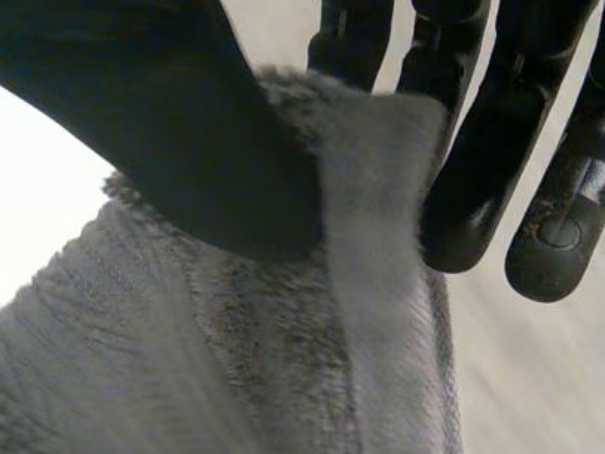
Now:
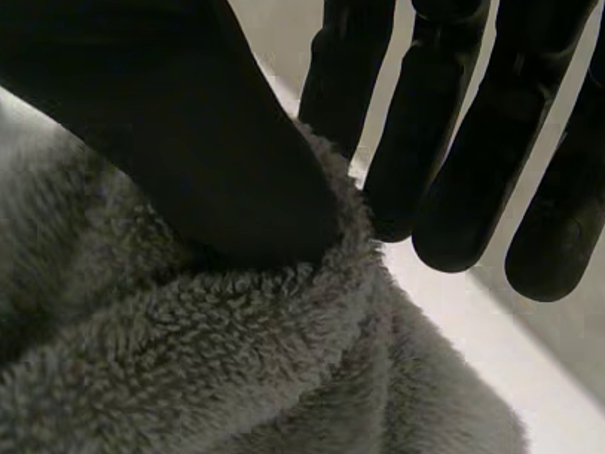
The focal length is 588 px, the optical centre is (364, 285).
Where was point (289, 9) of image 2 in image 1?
out of view
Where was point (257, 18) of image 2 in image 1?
out of view
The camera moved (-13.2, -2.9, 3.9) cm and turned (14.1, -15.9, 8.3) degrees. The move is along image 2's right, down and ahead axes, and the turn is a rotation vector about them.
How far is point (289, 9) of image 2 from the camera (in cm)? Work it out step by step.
Match in image 1: out of view, so can't triangulate
Depth by eye ≈ 81.3 cm
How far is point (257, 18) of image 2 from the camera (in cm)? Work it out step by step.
Match in image 1: out of view, so can't triangulate
Depth by eye ≈ 84.3 cm
